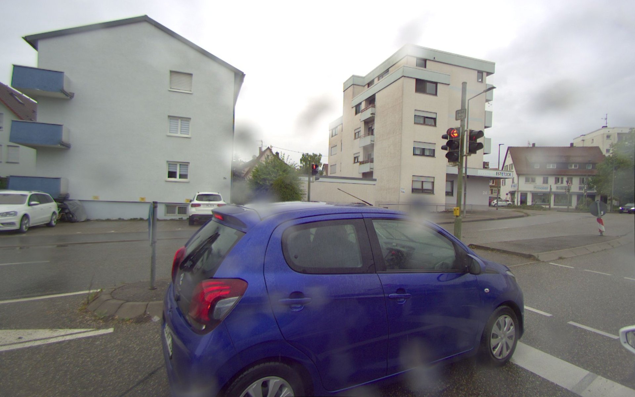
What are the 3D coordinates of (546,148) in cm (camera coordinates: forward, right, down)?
(7068, 4908, -1100)

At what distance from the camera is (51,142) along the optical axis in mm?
16674

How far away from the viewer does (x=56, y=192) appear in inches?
660

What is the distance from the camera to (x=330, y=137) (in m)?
51.3

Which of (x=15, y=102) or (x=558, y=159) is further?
(x=558, y=159)

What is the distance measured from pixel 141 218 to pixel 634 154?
239ft

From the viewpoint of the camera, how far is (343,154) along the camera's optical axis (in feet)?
134

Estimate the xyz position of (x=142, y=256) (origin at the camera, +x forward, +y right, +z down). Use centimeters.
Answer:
(1915, -1044, 315)

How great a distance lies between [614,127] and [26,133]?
91.4 m

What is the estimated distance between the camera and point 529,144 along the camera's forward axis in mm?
71931

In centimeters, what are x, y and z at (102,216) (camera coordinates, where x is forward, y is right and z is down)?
(1855, -1239, 86)

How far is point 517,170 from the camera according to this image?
67527mm

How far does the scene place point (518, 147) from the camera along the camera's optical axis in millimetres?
71858

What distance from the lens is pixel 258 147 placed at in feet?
224

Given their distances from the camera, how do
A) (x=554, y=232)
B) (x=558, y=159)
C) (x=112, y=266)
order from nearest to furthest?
(x=554, y=232)
(x=112, y=266)
(x=558, y=159)

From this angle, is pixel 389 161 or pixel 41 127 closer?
pixel 41 127

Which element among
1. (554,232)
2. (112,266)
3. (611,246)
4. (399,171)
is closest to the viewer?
(611,246)

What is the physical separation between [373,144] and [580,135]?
224 ft

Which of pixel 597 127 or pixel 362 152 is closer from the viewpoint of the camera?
pixel 362 152

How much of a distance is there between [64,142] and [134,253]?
6785 millimetres

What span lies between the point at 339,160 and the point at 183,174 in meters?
28.3

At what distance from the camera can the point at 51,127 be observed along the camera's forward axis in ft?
54.6

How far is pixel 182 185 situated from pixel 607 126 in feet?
277
